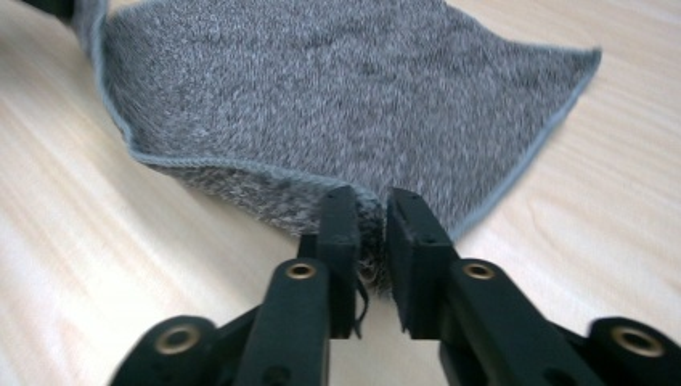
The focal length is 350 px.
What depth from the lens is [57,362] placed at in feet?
0.476

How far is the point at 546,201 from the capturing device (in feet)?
0.610

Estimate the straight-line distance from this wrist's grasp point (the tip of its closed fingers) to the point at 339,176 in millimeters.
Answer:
83

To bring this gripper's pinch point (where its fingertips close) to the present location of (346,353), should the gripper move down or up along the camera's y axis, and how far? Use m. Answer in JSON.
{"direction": "down", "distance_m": 0.061}

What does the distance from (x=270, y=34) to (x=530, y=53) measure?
191 mm

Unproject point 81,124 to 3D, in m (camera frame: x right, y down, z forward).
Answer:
(-0.162, -0.042, 0.216)

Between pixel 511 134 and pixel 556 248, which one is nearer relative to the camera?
pixel 556 248

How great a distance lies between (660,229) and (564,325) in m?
0.080

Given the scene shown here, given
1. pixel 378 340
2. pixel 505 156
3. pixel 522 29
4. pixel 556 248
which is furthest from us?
pixel 522 29

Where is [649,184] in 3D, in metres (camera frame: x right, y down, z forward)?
(0.171, -0.005, 0.192)

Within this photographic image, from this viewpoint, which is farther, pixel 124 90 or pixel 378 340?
pixel 124 90

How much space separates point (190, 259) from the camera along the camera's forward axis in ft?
0.553

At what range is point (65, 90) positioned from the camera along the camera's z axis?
23.2 cm

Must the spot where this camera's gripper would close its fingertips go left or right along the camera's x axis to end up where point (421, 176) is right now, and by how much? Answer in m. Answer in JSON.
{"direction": "right", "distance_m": 0.037}

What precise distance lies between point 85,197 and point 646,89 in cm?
35.3

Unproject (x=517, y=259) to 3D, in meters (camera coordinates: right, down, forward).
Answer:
(0.086, 0.033, 0.169)

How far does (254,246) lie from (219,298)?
0.028 metres

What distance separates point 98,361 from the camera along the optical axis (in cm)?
14.5

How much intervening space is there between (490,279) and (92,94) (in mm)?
266

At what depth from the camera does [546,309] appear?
0.156 m

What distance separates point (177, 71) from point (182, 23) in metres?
0.052

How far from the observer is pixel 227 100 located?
22.0cm

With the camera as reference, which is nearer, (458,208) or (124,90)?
(458,208)

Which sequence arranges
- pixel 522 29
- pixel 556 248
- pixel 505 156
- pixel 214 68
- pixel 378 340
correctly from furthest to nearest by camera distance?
pixel 522 29 > pixel 214 68 > pixel 505 156 > pixel 556 248 > pixel 378 340

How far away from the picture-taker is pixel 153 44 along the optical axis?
24.8cm

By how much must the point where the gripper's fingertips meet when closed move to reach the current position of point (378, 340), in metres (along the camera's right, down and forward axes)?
(0.008, 0.056, 0.037)

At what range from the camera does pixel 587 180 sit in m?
0.193
